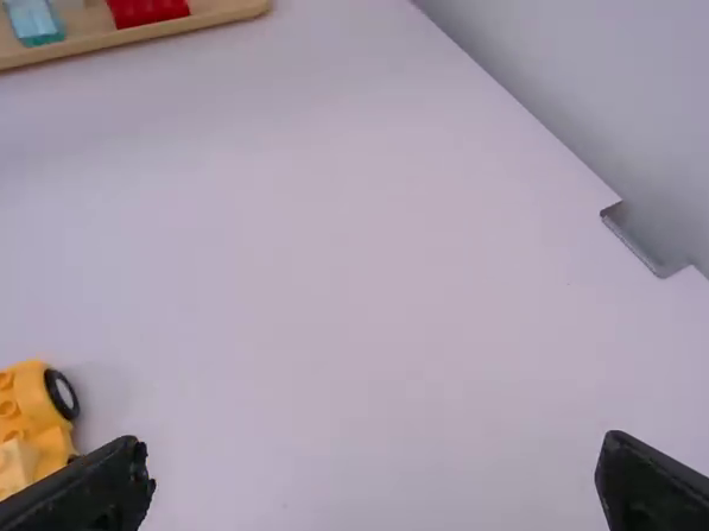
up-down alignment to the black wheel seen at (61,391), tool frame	Down by 0.07 m.
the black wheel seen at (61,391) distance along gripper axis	0.11 m.
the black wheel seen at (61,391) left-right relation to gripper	Left.
